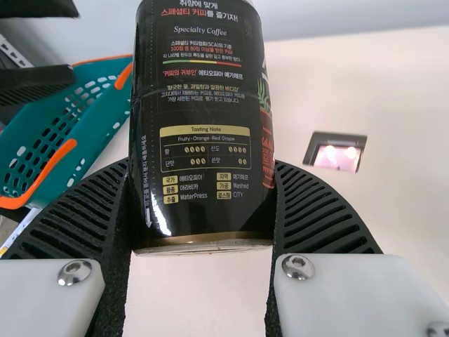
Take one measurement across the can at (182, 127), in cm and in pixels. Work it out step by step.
True size ≈ 5.4 cm
Endpoints: (130, 127), (271, 127)
Size in pixels = 271 − 130 = 141 px
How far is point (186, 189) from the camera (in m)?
0.091
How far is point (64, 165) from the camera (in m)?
0.450
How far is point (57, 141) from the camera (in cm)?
65.7
